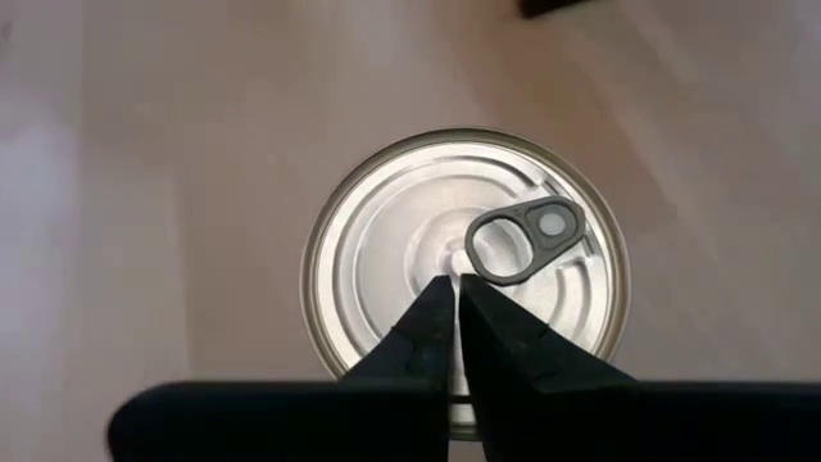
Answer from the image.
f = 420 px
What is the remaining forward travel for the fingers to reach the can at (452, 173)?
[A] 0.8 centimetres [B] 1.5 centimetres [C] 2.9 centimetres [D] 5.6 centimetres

D

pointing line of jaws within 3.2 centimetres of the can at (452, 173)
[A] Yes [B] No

A

